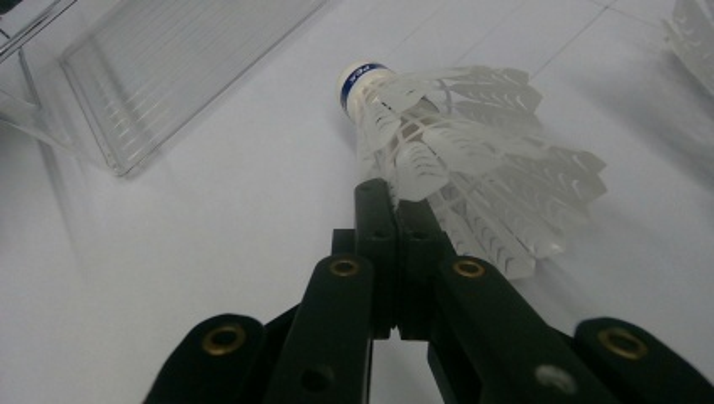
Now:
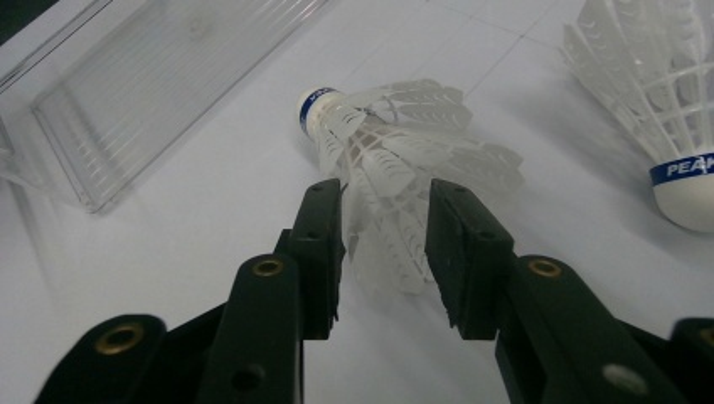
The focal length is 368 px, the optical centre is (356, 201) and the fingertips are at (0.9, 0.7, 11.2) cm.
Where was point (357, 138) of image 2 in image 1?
[399, 127]
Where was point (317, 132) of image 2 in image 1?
[360, 109]
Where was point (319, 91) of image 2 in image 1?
[366, 66]
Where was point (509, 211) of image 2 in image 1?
[582, 223]
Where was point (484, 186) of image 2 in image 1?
[551, 188]
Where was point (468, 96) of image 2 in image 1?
[538, 75]
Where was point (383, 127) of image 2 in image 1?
[431, 114]
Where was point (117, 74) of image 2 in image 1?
[147, 30]
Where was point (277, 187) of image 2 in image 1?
[312, 165]
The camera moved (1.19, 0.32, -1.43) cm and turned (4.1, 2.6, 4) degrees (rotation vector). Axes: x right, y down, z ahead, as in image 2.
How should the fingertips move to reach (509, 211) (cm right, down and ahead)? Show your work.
In image 1: (582, 223)
Lens distortion: small
With the camera's turn undone = (582, 223) rotated by (-4.1, -2.6, -4) degrees = (563, 234)
Shift in x = 563 - 509 = 54 px
Pixels from centre = 563 - 356 = 207 px
Depth = (focal length * move right - pixels from centre * move ahead) / shift = (368 * 1.19 - 207 * (-1.43)) / 54 = (437.92 - (-296.01)) / 54 = 733.93 / 54 = 13.6 cm
Right of the camera = (x - centre x) * depth / focal length = (509 - 356) * 13.6 / 368 = 5.7 cm
Down from the camera = (y - centre y) * depth / focal length = (211 - 201) * 13.6 / 368 = 0.4 cm
Offset = (right, down, depth) - fingertips = (5.7, 0.4, 13.6) - (0.9, 0.7, 11.2) = (4.8, -0.3, 2.4) cm
Is that point where the fingertips would close? no
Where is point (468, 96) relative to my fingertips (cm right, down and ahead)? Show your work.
In image 1: (538, 75)
Lens distortion: small
With the camera's turn undone = (538, 75) rotated by (-4.1, -2.6, -4) degrees = (506, 95)
Shift in x = 506 - 468 = 38 px
Pixels from centre = 506 - 356 = 150 px
Depth = (focal length * move right - pixels from centre * move ahead) / shift = (368 * 1.19 - 150 * (-1.43)) / 38 = (437.92 - (-214.5)) / 38 = 652.42 / 38 = 17.2 cm
Right of the camera = (x - centre x) * depth / focal length = (468 - 356) * 17.2 / 368 = 5.2 cm
Down from the camera = (y - centre y) * depth / focal length = (96 - 201) * 17.2 / 368 = -4.9 cm
Offset = (right, down, depth) - fingertips = (5.2, -4.9, 17.2) - (0.9, 0.7, 11.2) = (4.3, -5.6, 6.0) cm
Is that point where the fingertips would close? no
